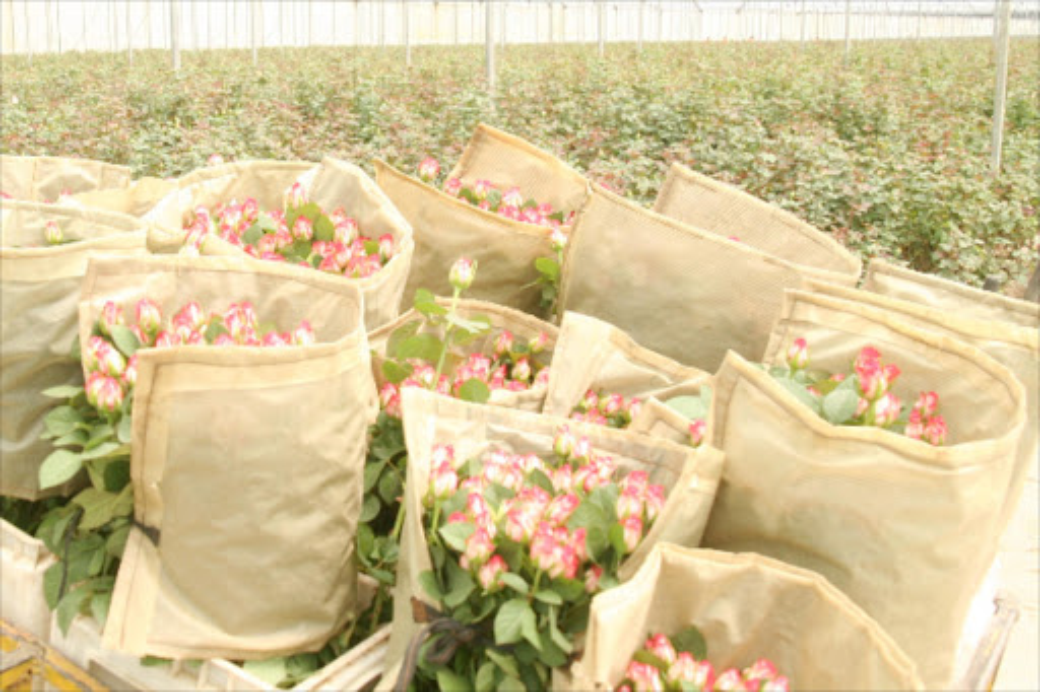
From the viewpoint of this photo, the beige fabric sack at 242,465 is 197 cm away.
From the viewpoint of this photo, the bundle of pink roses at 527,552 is 186 cm away.
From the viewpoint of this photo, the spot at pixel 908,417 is 200 cm away.
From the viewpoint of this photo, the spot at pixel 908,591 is 187 cm away.
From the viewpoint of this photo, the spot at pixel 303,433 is 199 cm away.
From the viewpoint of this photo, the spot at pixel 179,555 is 199 cm away.
